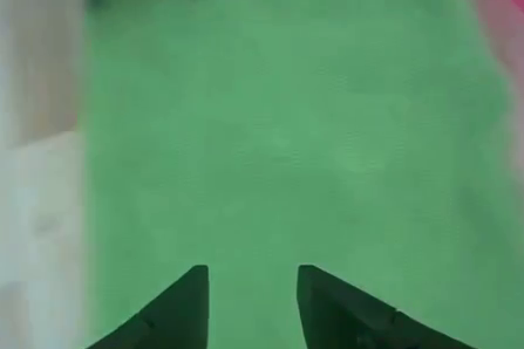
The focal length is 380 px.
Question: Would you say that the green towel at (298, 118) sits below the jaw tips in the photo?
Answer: No.

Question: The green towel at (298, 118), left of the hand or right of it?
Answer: Right!

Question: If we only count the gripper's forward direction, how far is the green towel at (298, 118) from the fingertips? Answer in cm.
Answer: 10.1 centimeters in the pointing direction.

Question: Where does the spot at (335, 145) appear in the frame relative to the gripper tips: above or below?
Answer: In the frame, the spot at (335, 145) is above the gripper tips.

